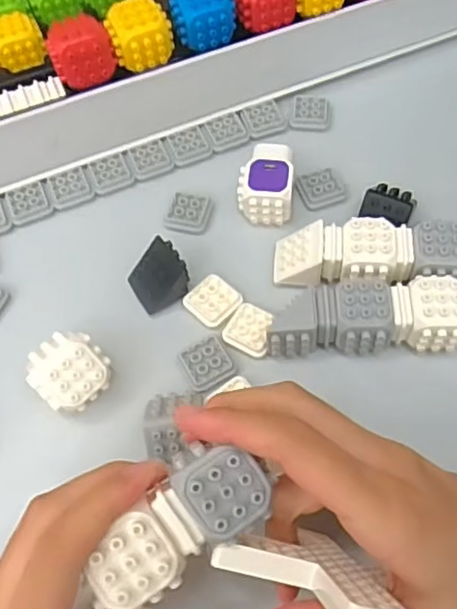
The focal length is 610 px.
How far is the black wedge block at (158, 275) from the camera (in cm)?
35.7
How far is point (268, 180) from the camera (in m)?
0.37
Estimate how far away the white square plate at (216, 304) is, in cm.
36.0
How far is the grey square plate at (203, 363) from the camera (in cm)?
33.9
